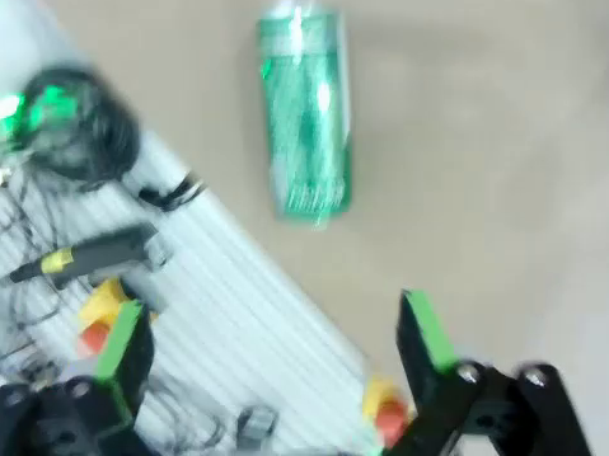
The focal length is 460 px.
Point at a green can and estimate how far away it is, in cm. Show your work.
Location: (300, 33)
Opposite edges: (268, 111), (349, 104)
Size in pixels = sqrt((349 - 268)^2 + (111 - 104)^2) = 81 px
True size ≈ 4.7 cm
Depth = focal length * true size / size in pixels = 460 * 4.7 / 81 = 26.7 cm
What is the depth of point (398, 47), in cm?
26.7
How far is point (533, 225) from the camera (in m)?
0.265
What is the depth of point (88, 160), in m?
0.492
